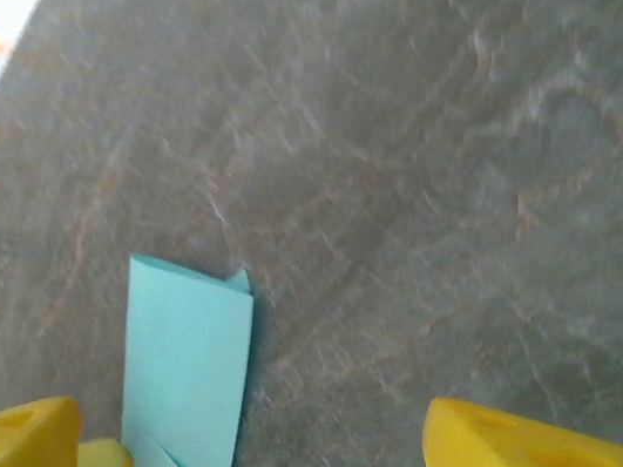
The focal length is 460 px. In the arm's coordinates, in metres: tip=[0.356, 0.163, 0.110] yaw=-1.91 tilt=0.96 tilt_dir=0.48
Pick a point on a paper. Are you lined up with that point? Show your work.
Paper: at (189, 318)
Going straight down, the gripper lands at: (443, 377)
Offset right in the image ≈ -0.129 m
Offset up in the image ≈ 0.019 m
Image right, in the arm's axes = (cos(yaw), sin(yaw)) = (cos(-1.91), sin(-1.91)) = (-0.333, -0.943)
Image up, in the arm's axes = (-sin(yaw), cos(yaw)) = (0.943, -0.333)
Move = offset right · image right + offset up · image up = -0.129 · (-0.333, -0.943) + 0.019 · (0.943, -0.333) = (0.061, 0.115) m
Goal = tip + move = (0.356, 0.163) + (0.061, 0.115) = (0.417, 0.278) m
Length of the move = √(0.061² + 0.115²) = 0.130 m
Lined up (within 0.02 m)? 0.130 ≥ 0.02, so no
